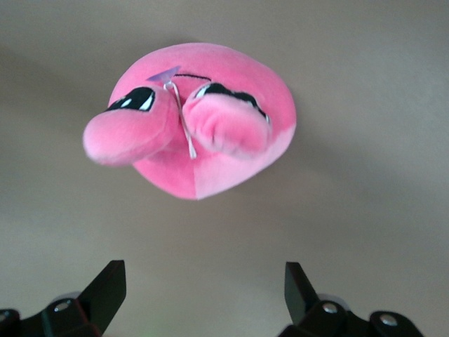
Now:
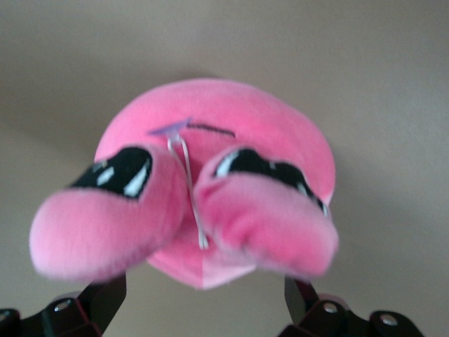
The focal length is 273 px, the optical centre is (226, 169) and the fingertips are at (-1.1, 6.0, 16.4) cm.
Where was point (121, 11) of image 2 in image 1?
out of view
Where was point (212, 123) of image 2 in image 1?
[195, 73]
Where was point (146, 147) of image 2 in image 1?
[149, 86]
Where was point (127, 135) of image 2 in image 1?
[133, 85]
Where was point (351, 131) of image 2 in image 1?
[313, 82]
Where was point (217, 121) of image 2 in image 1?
[198, 70]
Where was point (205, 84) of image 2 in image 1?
[189, 46]
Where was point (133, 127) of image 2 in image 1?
[137, 79]
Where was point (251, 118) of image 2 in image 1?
[223, 68]
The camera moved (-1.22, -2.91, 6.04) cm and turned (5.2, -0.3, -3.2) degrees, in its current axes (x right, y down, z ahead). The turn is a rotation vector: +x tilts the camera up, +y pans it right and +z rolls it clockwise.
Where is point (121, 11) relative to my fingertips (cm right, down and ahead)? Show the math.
Same point in image 1: out of view, so can't triangulate
Estimated depth ~ 24.6 cm
Right of the camera ~ -9.6 cm
Down from the camera ~ -14.5 cm
Offset = (right, down, depth) - fingertips = (-9.6, -14.5, 24.6) - (-1.1, 6.0, 16.4) = (-8.5, -20.5, 8.2) cm
Between the fingers? no
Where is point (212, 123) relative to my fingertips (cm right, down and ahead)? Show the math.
Same point in image 1: (195, 73)
Lens distortion: small
With the camera's turn undone = (195, 73) rotated by (-5.2, 0.3, 3.2) degrees = (202, 99)
Disparity in y = 99 - 123 = -24 px
Pixels from centre = 99 - 169 = -70 px
Depth = (focal length * move down - pixels from centre * move ahead) / disparity = (273 * (-2.91) - (-70) * 6.04) / (-24) = (-794.43 - (-422.8)) / (-24) = -371.63 / (-24) = 15.5 cm
Right of the camera = (x - centre x) * depth / focal length = (212 - 226) * 15.5 / 273 = -0.8 cm
Down from the camera = (y - centre y) * depth / focal length = (123 - 169) * 15.5 / 273 = -2.6 cm
Offset = (right, down, depth) - fingertips = (-0.8, -2.6, 15.5) - (-1.1, 6.0, 16.4) = (0.3, -8.6, -0.9) cm
Between the fingers? no
